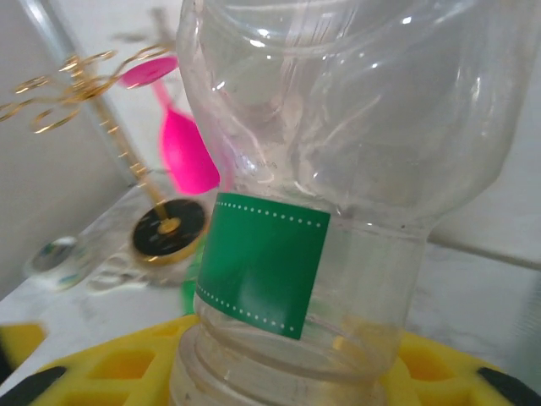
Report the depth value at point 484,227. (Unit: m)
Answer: 0.452
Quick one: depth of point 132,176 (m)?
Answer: 0.842
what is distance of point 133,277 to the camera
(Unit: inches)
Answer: 22.2
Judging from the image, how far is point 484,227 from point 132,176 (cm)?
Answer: 76.0
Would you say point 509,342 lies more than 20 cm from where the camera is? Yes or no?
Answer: yes
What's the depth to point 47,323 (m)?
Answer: 0.537
